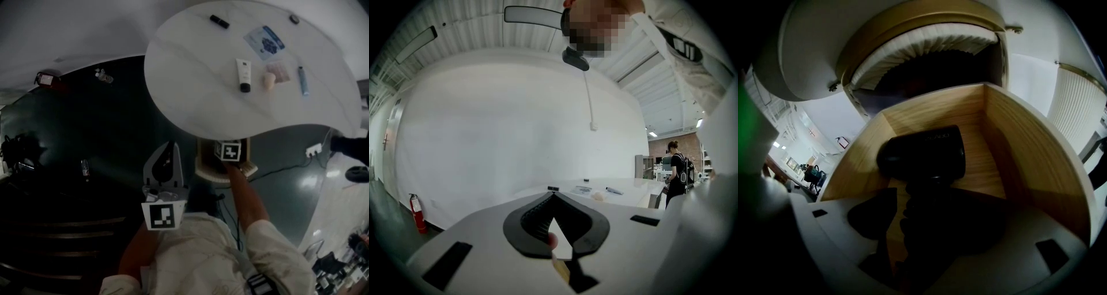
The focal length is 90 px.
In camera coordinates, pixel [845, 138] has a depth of 113.5 cm.
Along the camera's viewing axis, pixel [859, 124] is 88.2 cm out.
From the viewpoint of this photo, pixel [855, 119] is 82.7 cm away.
